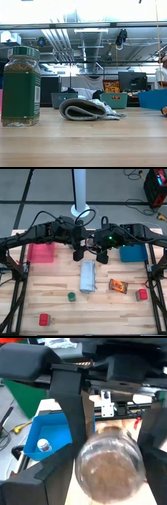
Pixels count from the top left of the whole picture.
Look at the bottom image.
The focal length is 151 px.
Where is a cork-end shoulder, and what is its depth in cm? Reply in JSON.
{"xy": [83, 470], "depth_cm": 8.6}
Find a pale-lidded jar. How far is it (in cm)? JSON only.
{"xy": [43, 445], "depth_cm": 53.3}
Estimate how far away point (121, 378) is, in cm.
9.8
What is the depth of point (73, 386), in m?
0.11
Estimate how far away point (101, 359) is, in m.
0.10
